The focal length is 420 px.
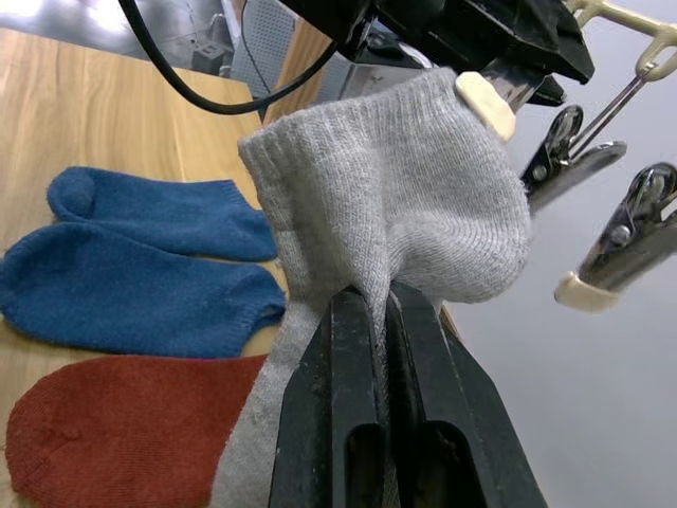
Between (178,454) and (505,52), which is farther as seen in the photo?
(178,454)

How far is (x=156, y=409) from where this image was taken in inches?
8.86

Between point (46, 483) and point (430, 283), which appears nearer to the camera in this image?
point (430, 283)

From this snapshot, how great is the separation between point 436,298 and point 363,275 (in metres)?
0.026

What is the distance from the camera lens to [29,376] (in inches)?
8.52

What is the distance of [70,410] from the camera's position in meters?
0.204

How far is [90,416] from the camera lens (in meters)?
0.207

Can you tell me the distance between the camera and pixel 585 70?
0.131 m

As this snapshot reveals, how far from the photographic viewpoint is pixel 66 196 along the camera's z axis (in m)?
0.287

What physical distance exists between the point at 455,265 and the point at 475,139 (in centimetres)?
3.3

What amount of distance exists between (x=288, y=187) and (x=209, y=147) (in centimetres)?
35.1

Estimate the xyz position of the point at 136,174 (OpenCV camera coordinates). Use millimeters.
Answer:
(-176, -66, 359)

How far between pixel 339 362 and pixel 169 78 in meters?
0.175

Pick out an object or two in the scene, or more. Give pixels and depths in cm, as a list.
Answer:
- light grey sock (402, 202): 10.9 cm

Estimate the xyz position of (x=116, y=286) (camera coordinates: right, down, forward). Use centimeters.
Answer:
(-14.4, 2.3, 26.8)

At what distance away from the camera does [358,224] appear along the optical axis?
9.5 centimetres

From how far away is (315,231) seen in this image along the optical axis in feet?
0.339

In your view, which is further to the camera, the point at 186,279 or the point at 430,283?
the point at 186,279
